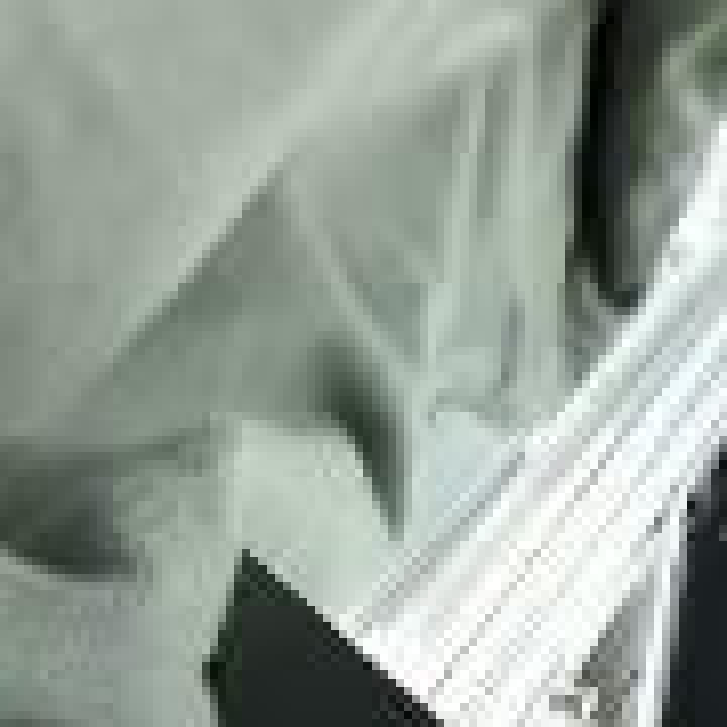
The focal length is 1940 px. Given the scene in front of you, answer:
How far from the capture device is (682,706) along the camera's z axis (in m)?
0.608

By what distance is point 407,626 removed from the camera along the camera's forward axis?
0.416m

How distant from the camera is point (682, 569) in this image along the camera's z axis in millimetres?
586

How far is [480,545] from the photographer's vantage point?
0.450 metres

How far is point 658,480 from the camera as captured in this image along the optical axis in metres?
0.550

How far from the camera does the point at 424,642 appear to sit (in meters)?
0.425

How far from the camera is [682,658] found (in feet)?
1.974
